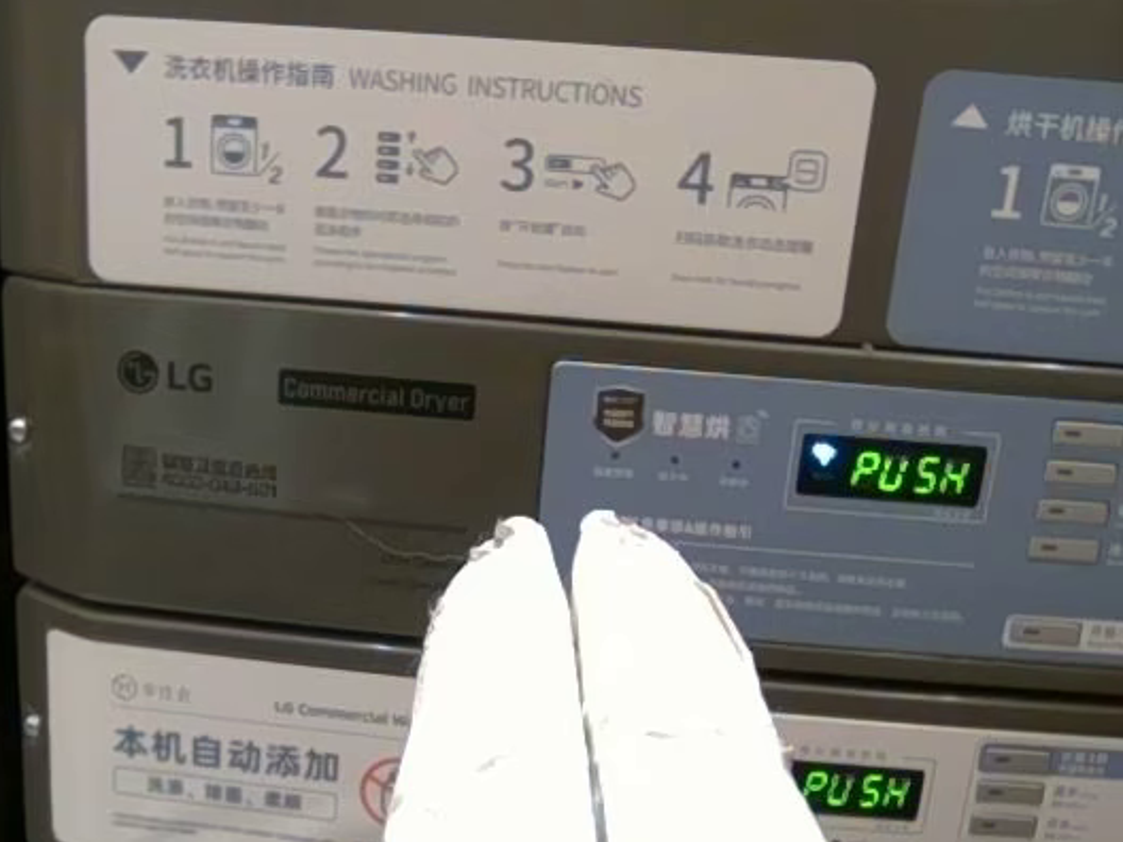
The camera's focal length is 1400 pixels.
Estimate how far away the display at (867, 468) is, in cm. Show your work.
Actual span ~ 7.1 cm
Endpoints: (797, 463), (984, 477)
Apparent span = sqrt((984 - 797)**2 + (477 - 463)**2) = 188 px
Depth = focal length * actual span / apparent span = 1400 * 7.1 / 188 = 52.9 cm
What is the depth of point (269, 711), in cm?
58.9
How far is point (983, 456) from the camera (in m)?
0.52
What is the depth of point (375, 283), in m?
0.52
